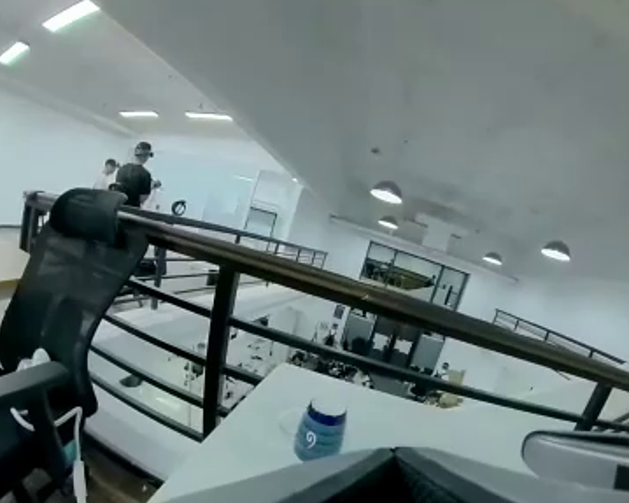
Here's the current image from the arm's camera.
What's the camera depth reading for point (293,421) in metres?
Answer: 0.42 meters.
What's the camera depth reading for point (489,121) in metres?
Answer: 3.19 meters.
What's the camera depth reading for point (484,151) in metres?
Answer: 3.69 meters.
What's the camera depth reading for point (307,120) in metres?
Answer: 3.74 meters.
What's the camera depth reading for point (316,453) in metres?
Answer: 0.33 meters.
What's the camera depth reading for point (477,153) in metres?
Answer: 3.79 meters.
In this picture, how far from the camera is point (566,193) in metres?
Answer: 3.29 meters.
